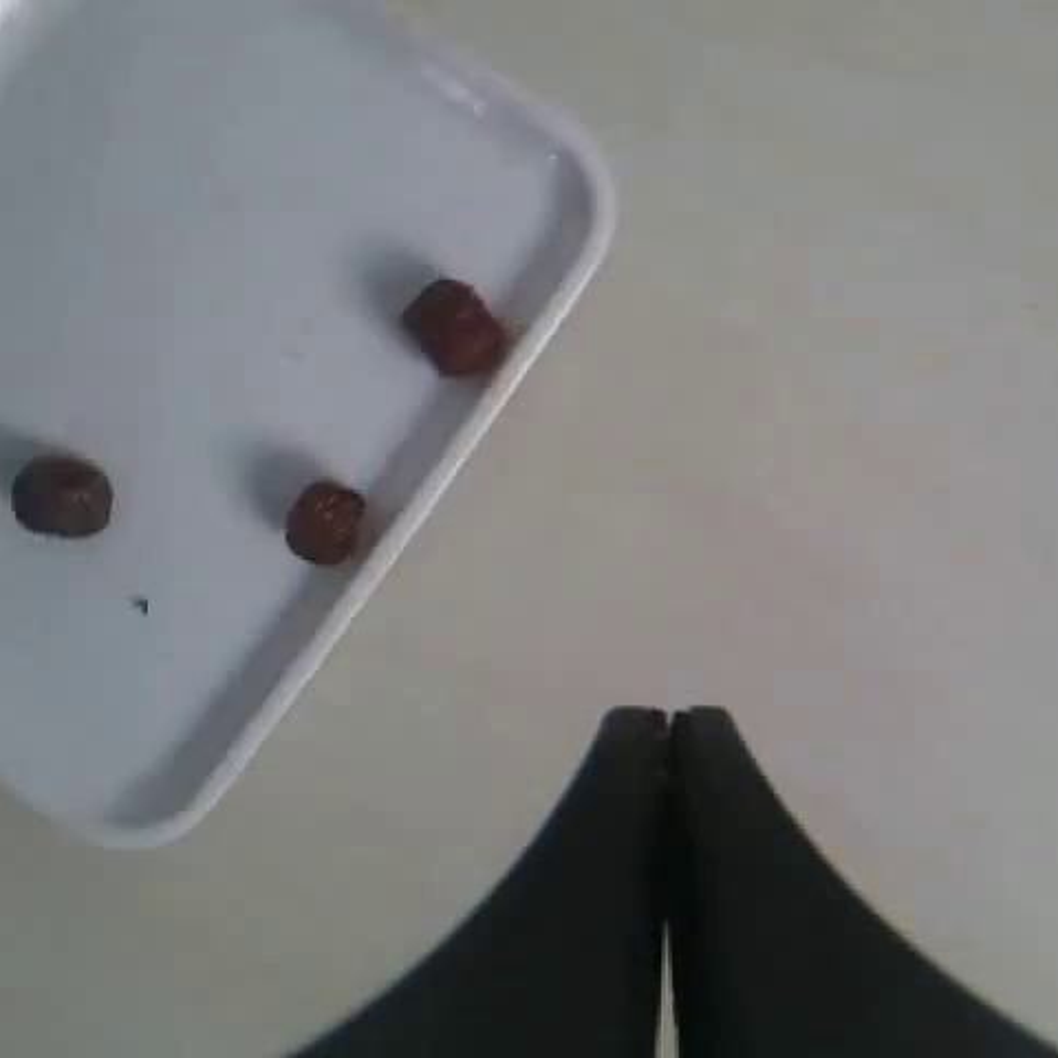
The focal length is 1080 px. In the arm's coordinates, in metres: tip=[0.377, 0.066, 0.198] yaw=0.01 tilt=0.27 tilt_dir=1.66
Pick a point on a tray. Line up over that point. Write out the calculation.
Tray: at (214, 188)
Going straight down, the gripper lands at: (666, 530)
Error right in the picture ≈ -0.137 m
Error up in the picture ≈ 0.099 m
Picture right, in the arm's axes = (cos(yaw), sin(yaw)) = (cos(0.01), sin(0.01)) = (1.000, 0.010)
Picture up, in the arm's axes = (-sin(yaw), cos(yaw)) = (-0.010, 1.000)
Move = error right · picture right + error up · picture up = -0.137 · (1.000, 0.010) + 0.099 · (-0.010, 1.000) = (-0.138, 0.098) m
Goal = tip + move = (0.377, 0.066) + (-0.138, 0.098) = (0.239, 0.164) m
Length of the move = √((-0.138)² + 0.098²) = 0.169 m
Lined up before the move (within 0.02 m)? 0.169 ≥ 0.02, so no
